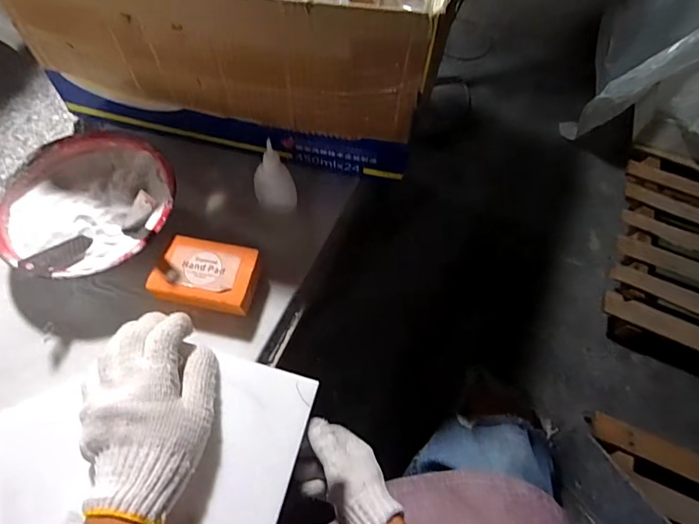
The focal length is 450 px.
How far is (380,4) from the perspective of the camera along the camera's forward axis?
1.773 ft

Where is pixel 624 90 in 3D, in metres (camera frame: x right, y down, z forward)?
(0.780, -0.486, 1.293)

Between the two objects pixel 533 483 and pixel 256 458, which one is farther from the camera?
pixel 533 483

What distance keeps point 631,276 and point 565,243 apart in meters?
0.30

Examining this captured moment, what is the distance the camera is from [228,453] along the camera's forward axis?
35.8cm

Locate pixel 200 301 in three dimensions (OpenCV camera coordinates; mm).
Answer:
(-138, 36, 409)

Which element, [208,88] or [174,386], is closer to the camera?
[174,386]

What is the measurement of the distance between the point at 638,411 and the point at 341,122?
3.866ft

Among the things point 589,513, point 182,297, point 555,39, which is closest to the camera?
point 182,297

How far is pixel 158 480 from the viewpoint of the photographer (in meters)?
0.31

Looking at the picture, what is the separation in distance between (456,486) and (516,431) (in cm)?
8.4

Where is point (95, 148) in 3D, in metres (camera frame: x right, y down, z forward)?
(-0.270, -0.120, 0.466)

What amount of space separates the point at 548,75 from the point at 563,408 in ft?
3.81

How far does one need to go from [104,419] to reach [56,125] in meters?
0.40

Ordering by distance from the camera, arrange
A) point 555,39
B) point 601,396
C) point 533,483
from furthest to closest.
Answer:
point 555,39
point 601,396
point 533,483

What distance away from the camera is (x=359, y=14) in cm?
33.3

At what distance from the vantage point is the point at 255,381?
387mm

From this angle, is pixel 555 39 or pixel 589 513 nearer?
pixel 589 513

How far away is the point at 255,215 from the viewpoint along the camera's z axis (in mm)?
483

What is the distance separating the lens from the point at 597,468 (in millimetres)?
536

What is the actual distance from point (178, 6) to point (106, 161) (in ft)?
0.65

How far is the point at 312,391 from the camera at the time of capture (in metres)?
0.38

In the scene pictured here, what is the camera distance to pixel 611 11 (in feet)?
4.73
